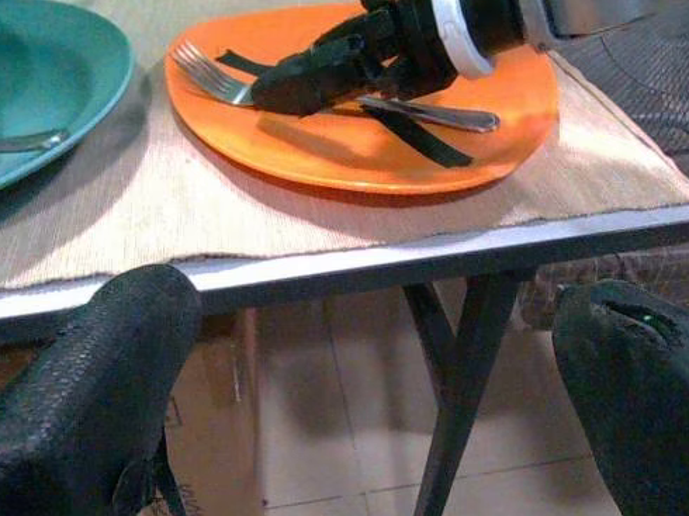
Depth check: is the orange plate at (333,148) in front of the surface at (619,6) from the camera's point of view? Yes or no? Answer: no
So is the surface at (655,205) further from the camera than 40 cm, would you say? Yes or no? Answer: no
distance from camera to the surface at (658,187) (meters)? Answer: 0.276 m
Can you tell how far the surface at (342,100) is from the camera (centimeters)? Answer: 27.3 cm
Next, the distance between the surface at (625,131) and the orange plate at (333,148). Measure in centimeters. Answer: 15.9 cm
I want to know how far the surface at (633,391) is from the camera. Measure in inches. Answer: 3.1 in
